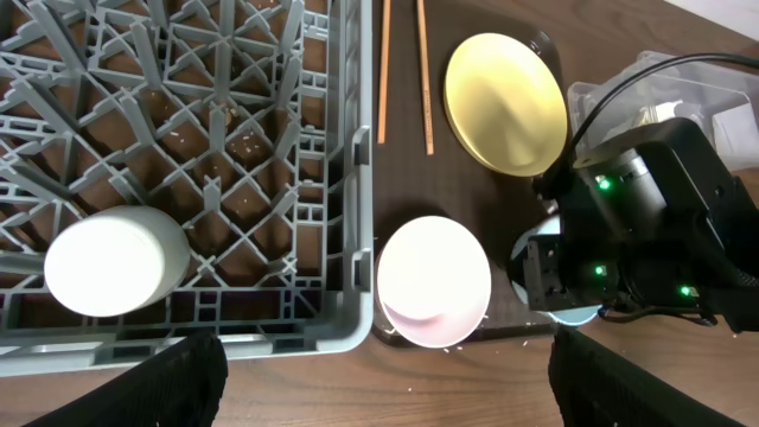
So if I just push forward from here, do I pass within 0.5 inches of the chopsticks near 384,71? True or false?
false
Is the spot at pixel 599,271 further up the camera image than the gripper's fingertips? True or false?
true
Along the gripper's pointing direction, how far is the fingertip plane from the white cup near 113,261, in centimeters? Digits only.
10.9
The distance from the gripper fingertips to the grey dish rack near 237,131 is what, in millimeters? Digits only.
300
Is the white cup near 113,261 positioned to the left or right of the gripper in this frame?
left
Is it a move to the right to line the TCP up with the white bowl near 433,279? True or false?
true
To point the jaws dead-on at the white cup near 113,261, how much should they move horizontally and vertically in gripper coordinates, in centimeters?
left: 15.1, then down: 4.6
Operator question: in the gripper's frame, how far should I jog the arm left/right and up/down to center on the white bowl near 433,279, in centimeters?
right: 5.3, then down: 16.5
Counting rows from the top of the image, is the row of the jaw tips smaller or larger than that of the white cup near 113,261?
larger
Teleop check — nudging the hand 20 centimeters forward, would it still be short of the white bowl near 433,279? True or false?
true
